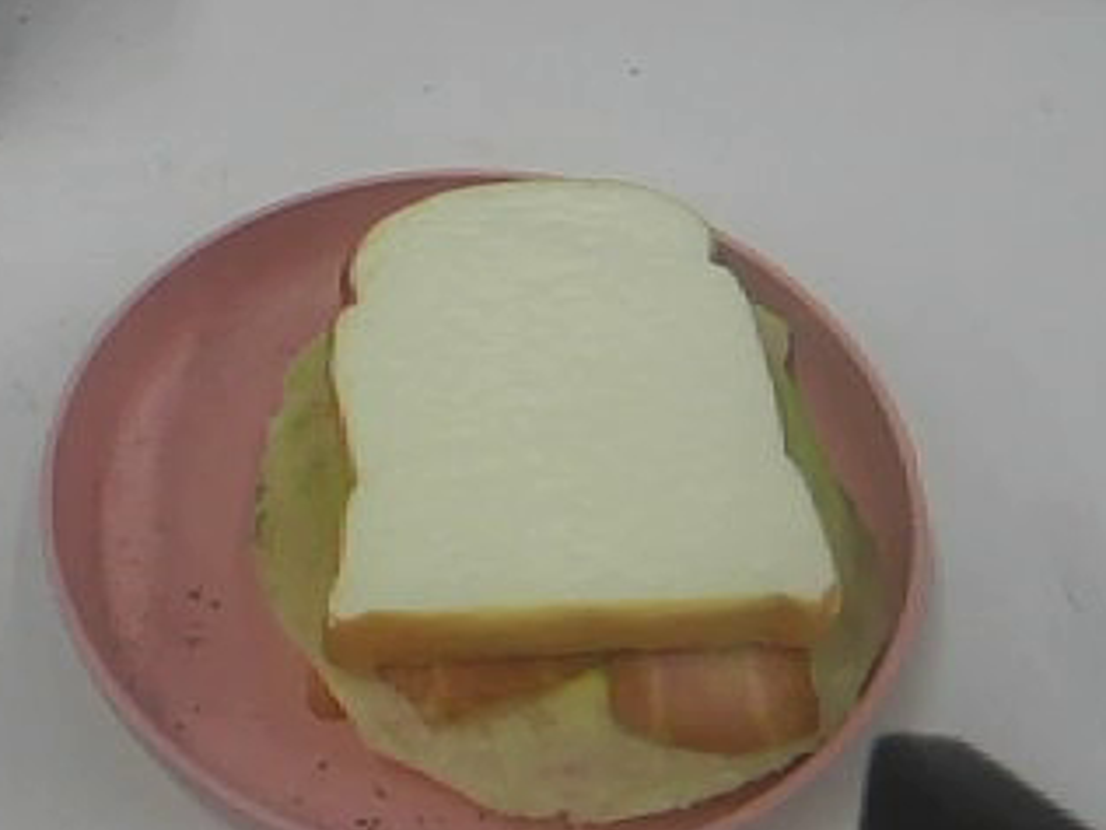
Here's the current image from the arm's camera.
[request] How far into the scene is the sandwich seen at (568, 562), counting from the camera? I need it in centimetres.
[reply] 36.8 centimetres.
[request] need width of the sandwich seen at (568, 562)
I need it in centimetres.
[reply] 13.3 centimetres.
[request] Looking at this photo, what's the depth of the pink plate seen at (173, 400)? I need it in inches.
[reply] 18.0 inches.
